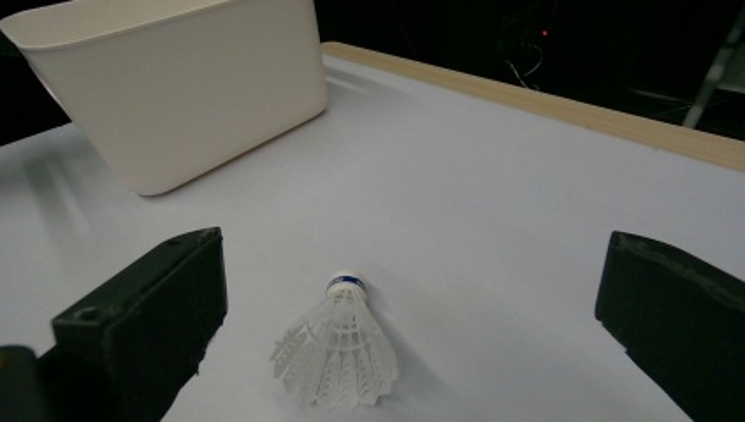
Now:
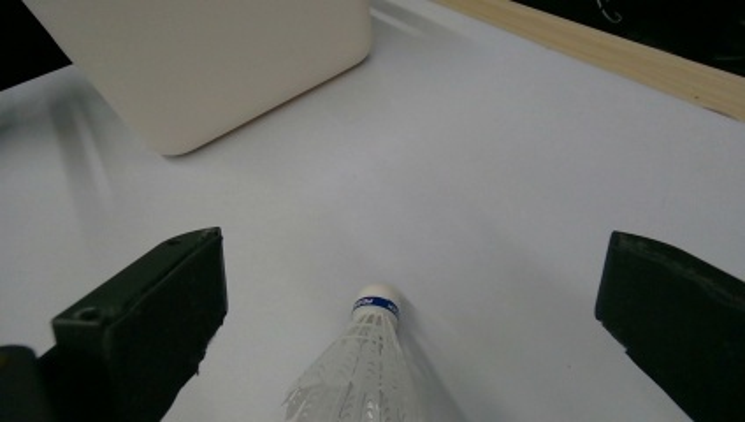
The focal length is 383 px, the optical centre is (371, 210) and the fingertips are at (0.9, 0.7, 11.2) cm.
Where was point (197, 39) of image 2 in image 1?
[181, 92]
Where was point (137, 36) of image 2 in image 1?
[131, 89]
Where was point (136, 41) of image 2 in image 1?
[129, 93]
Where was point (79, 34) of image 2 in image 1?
[81, 90]
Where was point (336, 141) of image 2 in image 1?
[302, 174]
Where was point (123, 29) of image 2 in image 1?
[119, 83]
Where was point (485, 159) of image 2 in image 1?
[433, 178]
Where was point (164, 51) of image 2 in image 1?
[151, 101]
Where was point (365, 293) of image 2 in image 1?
[336, 275]
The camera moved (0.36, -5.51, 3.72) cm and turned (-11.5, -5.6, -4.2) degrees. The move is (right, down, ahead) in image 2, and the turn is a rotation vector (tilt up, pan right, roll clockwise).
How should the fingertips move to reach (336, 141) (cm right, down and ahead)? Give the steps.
In image 1: (302, 174)
Lens distortion: small
Without the rotation = (302, 174) rotated by (11.5, 5.6, 4.2) degrees = (344, 91)
Disparity in y = 91 - 141 = -50 px
Pixels from centre = 91 - 210 = -119 px
Depth = (focal length * move down - pixels from centre * move ahead) / disparity = (383 * (-5.51) - (-119) * 3.72) / (-50) = (-2110.33 - (-442.68)) / (-50) = -1667.65 / (-50) = 33.4 cm
Right of the camera = (x - centre x) * depth / focal length = (336 - 371) * 33.4 / 383 = -3.1 cm
Down from the camera = (y - centre y) * depth / focal length = (141 - 210) * 33.4 / 383 = -6.0 cm
From the fingertips = (right, down, depth) - fingertips = (-3.1, -6.0, 33.4) - (0.9, 0.7, 11.2) = (-4.0, -6.7, 22.2) cm
Would the fingertips close on that exact spot? no
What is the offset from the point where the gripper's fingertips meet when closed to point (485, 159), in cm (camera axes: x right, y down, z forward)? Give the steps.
In image 1: (433, 178)
Lens distortion: small
Without the rotation = (433, 178) rotated by (11.5, 5.6, 4.2) degrees = (481, 103)
Disparity in y = 103 - 159 = -56 px
Pixels from centre = 103 - 210 = -107 px
Depth = (focal length * move down - pixels from centre * move ahead) / disparity = (383 * (-5.51) - (-107) * 3.72) / (-56) = (-2110.33 - (-398.04)) / (-56) = -1712.29 / (-56) = 30.6 cm
Right of the camera = (x - centre x) * depth / focal length = (485 - 371) * 30.6 / 383 = 9.1 cm
Down from the camera = (y - centre y) * depth / focal length = (159 - 210) * 30.6 / 383 = -4.1 cm
From the fingertips = (right, down, depth) - fingertips = (9.1, -4.1, 30.6) - (0.9, 0.7, 11.2) = (8.2, -4.8, 19.4) cm
Would the fingertips close on that exact spot? no
